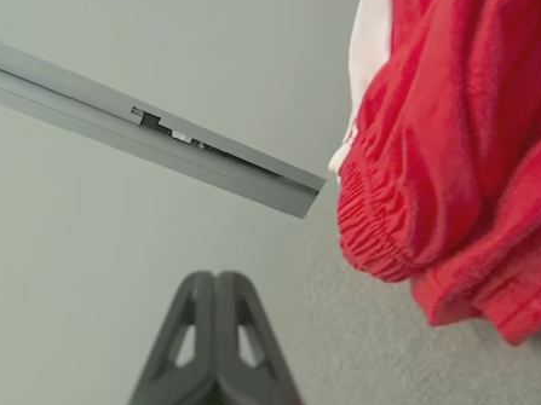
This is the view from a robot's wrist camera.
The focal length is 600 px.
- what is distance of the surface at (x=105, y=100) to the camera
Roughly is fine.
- 710 mm
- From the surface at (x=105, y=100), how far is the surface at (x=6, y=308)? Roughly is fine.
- 349 mm
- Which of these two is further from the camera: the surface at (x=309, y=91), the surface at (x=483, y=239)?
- the surface at (x=309, y=91)
